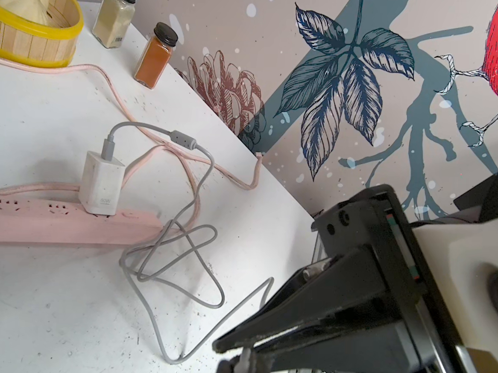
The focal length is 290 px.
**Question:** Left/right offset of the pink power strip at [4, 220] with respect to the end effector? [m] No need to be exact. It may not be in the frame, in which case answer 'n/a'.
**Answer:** 0.21 m to the left

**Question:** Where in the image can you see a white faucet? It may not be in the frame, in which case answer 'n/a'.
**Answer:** n/a

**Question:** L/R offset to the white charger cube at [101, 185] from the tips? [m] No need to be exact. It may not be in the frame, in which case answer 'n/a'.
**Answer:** 0.14 m to the left

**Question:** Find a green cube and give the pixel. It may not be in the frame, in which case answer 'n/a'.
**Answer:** n/a

